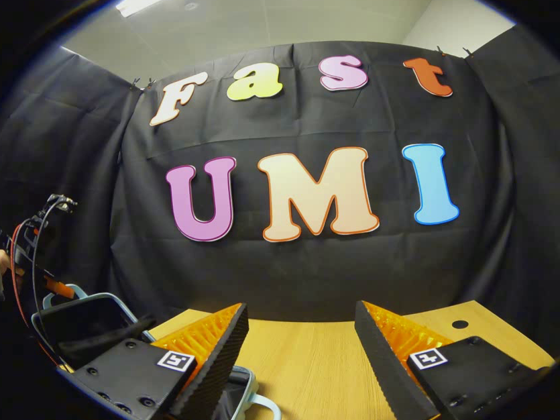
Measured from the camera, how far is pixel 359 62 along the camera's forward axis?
0.688 metres

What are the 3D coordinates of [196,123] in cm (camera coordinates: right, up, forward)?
(-36.3, 41.4, 80.6)

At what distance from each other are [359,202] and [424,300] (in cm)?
45.9

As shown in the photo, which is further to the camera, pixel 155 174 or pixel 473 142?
pixel 155 174

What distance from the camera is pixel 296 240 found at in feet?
2.264

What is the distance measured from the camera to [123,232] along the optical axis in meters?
0.854

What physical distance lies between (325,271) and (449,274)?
1.470ft

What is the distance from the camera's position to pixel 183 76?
2.916 ft

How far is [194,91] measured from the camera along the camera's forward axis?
84.2 centimetres

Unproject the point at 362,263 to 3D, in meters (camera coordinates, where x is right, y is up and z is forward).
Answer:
(0.260, -0.192, 0.632)

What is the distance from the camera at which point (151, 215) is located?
81.4 centimetres

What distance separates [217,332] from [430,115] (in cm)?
92.3

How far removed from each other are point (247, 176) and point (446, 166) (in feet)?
2.308

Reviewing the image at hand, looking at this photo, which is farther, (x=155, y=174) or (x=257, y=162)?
(x=155, y=174)

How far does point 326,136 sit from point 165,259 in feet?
2.734

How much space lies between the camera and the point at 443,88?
1.892 ft

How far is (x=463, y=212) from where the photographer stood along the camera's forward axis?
0.544 meters

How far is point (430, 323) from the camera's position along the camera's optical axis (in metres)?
0.461

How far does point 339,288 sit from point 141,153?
3.534ft

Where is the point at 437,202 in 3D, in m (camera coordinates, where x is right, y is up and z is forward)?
(0.519, 0.031, 0.579)

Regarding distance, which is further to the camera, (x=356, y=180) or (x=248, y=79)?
(x=248, y=79)
